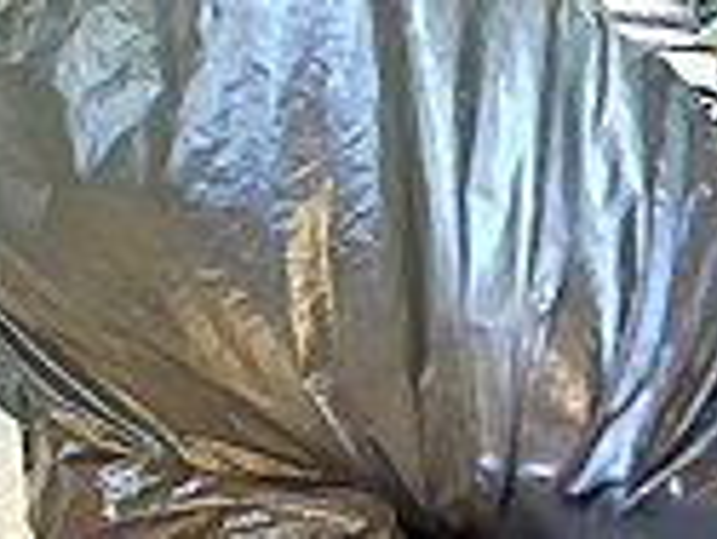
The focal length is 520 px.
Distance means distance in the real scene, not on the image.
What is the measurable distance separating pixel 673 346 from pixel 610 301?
23mm

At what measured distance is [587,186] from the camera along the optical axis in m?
0.138

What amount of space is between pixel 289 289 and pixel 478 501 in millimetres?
70

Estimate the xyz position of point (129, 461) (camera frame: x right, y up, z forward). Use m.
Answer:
(-0.067, -0.056, 0.152)

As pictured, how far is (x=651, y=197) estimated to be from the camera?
0.142 metres

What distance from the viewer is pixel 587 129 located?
14.0 cm

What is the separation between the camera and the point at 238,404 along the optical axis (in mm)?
139

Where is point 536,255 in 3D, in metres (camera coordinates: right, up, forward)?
(0.045, 0.004, 0.132)

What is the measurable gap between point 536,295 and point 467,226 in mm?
24

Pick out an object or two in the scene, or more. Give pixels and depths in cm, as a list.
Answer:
- black trash bag (306, 260): 13.6 cm

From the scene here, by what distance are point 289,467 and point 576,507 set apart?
0.074 m

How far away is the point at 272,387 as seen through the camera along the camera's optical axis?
13.5cm

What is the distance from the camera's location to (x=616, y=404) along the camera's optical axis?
0.133m

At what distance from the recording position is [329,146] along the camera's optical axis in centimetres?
13.7

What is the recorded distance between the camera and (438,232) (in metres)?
0.132
